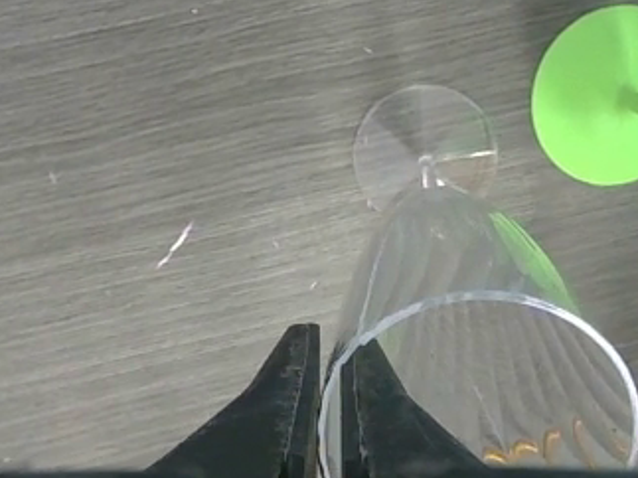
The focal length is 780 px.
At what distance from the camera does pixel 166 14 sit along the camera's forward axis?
30.3 cm

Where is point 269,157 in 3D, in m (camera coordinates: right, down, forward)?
(-0.020, -0.034, 0.321)

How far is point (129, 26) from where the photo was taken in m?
0.30

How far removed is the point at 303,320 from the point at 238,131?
0.09 meters

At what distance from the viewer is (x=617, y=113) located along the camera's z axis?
325 mm

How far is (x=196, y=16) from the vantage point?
0.996 ft

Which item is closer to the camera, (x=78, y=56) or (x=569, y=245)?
(x=78, y=56)

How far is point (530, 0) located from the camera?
31.1 centimetres

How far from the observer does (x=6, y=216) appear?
31.9cm

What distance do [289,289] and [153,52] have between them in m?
0.11

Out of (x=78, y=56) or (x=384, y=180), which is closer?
(x=78, y=56)

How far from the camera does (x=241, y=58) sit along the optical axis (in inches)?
12.17

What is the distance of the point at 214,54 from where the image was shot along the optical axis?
1.010 feet

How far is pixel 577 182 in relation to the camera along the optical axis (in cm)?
33.4

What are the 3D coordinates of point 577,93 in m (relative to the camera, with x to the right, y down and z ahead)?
(0.108, -0.060, 0.321)

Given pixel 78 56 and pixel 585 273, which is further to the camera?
pixel 585 273

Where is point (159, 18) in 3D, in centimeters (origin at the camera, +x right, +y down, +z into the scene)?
(-6.2, -8.5, 30.3)

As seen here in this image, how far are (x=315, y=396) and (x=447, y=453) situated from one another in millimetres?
29

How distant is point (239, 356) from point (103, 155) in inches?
4.11

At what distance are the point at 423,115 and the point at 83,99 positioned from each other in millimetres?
137
